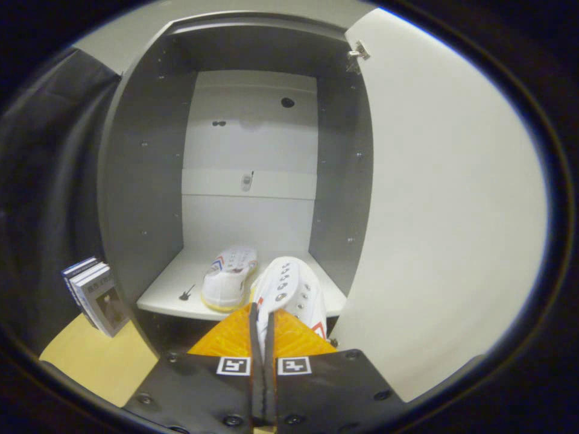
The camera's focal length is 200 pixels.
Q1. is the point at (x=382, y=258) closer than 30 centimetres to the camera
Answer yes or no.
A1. Yes.

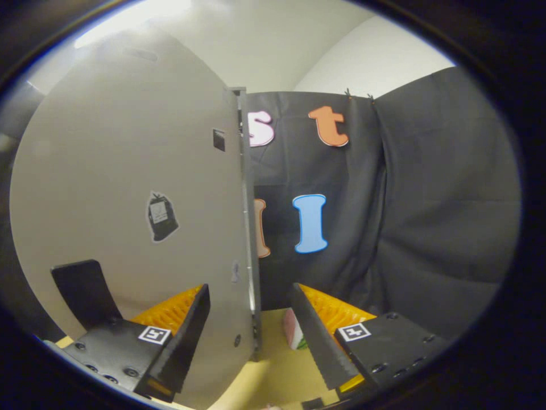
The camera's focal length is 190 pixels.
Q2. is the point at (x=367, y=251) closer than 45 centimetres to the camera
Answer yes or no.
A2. No.

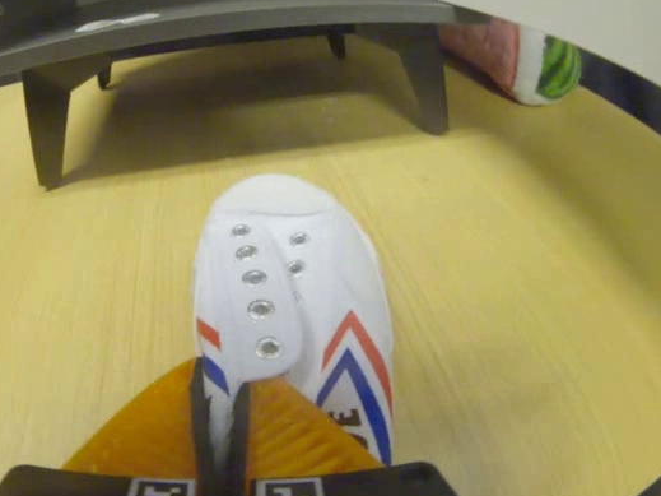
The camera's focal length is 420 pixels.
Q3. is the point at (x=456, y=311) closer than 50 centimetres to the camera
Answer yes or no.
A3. Yes.

